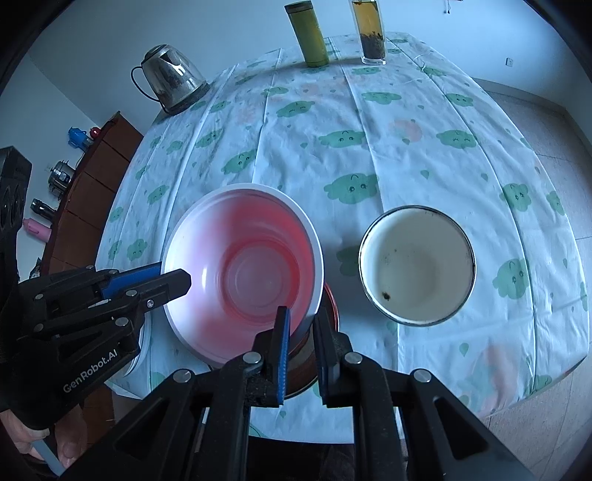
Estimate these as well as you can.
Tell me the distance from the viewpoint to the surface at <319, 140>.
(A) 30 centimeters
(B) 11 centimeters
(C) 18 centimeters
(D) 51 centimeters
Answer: (A) 30 centimeters
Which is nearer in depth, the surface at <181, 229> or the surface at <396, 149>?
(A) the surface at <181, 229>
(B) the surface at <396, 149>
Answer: (A) the surface at <181, 229>
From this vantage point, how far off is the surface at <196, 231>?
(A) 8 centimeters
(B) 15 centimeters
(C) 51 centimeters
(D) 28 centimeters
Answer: (B) 15 centimeters
